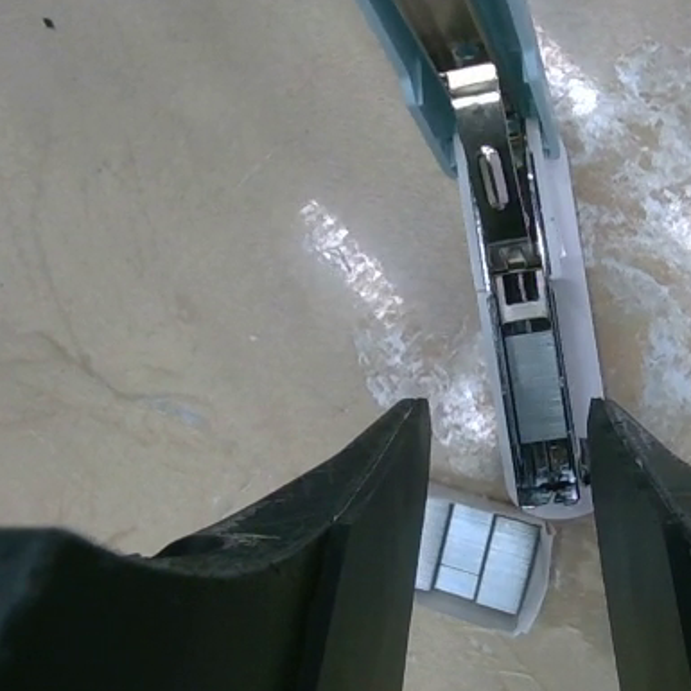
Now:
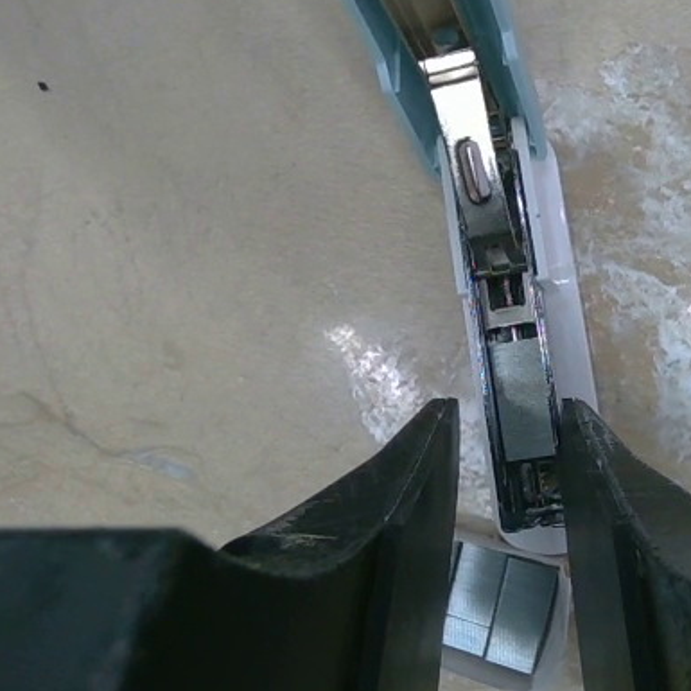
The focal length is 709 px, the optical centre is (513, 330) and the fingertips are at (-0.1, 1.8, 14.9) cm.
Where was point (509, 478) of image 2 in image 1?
[524, 459]
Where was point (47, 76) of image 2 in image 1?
[53, 12]
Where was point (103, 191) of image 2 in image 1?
[114, 139]
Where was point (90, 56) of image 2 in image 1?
out of view
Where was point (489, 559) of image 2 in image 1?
[479, 517]
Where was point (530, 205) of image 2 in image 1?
[544, 207]
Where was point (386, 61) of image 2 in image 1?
[409, 75]
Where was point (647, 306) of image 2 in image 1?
[640, 302]
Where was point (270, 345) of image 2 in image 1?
[280, 307]
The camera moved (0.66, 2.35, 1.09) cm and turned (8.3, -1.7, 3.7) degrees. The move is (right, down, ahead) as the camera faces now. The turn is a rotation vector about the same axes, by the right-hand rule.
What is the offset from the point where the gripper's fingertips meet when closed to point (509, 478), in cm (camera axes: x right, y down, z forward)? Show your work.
Match in image 1: (524, 459)
Lens distortion: small
With the camera's turn undone = (524, 459) rotated by (-8.3, 1.7, -3.7) degrees = (558, 567)
Parallax in y = 567 − 478 = 89 px
Pixels from centre = 567 − 330 = 237 px
Depth = (focal length × move down − pixels from centre × move ahead) ÷ parallax = (709 × 2.35 − 237 × 1.09) ÷ 89 = (1666.15 − 258.33) ÷ 89 = 1407.82 ÷ 89 = 15.8 cm
Right of the camera = (x − centre x) × depth ÷ focal length = (509 − 513) × 15.8 ÷ 709 = -0.1 cm
Down from the camera = (y − centre y) × depth ÷ focal length = (478 − 330) × 15.8 ÷ 709 = 3.3 cm
Offset = (right, down, depth) − fingertips = (-0.1, 3.3, 15.8) − (-0.1, 1.8, 14.9) = (0.0, 1.5, 0.9) cm
Between the fingers? maybe
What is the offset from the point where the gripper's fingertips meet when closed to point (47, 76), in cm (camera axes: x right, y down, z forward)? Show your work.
Match in image 1: (53, 12)
Lens distortion: small
With the camera's turn undone = (53, 12) rotated by (-8.3, 1.7, -3.7) degrees = (89, 160)
Parallax in y = 160 − 76 = 84 px
Pixels from centre = 160 − 330 = -170 px
Depth = (focal length × move down − pixels from centre × move ahead) ÷ parallax = (709 × 2.35 − (-170) × 1.09) ÷ 84 = (1666.15 − (-185.3)) ÷ 84 = 1851.45 ÷ 84 = 22.0 cm
Right of the camera ≈ -14.7 cm
Down from the camera ≈ -8.1 cm
Offset = (right, down, depth) − fingertips = (-14.7, -8.1, 22.0) − (-0.1, 1.8, 14.9) = (-14.6, -9.9, 7.1) cm
Between the fingers? no
